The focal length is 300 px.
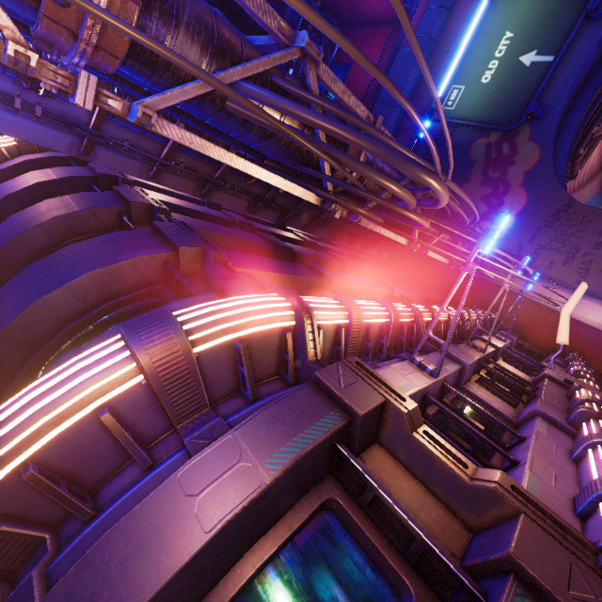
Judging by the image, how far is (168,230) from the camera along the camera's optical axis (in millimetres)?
6555

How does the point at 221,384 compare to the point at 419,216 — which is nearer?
the point at 221,384

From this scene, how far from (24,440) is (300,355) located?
10.4 feet

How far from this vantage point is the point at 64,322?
5.20m

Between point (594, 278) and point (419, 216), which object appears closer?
point (419, 216)

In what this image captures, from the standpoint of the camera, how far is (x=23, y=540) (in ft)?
9.67

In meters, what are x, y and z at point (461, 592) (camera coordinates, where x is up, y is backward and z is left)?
(-2.43, -2.51, -1.34)

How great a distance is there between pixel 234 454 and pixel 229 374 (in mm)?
1249

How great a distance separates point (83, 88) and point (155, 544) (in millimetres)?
4502

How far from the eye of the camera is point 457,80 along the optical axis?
19.7 meters

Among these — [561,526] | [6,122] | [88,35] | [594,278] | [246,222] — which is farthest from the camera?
[594,278]

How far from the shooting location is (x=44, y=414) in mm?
2885

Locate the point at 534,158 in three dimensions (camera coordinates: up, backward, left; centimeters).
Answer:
(826, -1745, -1355)

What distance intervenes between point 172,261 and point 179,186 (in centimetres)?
380

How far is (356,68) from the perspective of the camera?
38.0 m

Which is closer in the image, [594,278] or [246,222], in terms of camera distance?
[246,222]

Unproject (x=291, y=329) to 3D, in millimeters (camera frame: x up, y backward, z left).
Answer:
(-443, -4645, 152)

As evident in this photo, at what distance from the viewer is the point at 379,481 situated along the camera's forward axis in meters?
3.21

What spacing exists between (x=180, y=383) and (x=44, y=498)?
1.63m

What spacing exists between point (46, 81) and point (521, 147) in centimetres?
2264

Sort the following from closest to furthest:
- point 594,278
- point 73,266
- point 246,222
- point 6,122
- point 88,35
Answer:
point 88,35, point 73,266, point 6,122, point 246,222, point 594,278

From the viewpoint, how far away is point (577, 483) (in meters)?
4.40

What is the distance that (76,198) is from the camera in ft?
25.5
